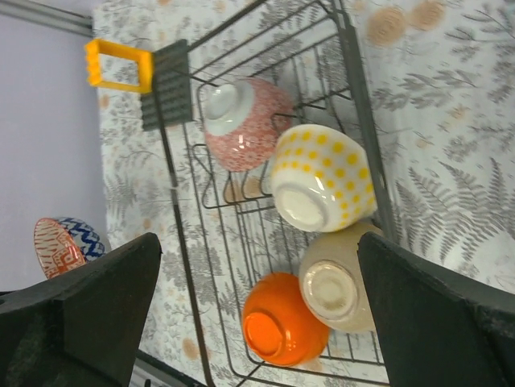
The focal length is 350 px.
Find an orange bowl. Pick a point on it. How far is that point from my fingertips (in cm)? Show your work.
Where the fingertips would meet: pixel (258, 240), depth ≈ 14.9 cm
Orange bowl: pixel (284, 332), depth ≈ 38.5 cm
Ahead = object depth − fingertip depth = 38.5 − 14.9 = 23.6 cm
Right of the fingertips ≈ 2.7 cm
Down from the fingertips ≈ 13.1 cm
Total distance = √(ahead² + right² + down²) = √(23.6² + 2.7² + 13.1²) = 27.1 cm
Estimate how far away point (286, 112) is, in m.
0.38
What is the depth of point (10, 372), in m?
0.06
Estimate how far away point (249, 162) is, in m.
0.39
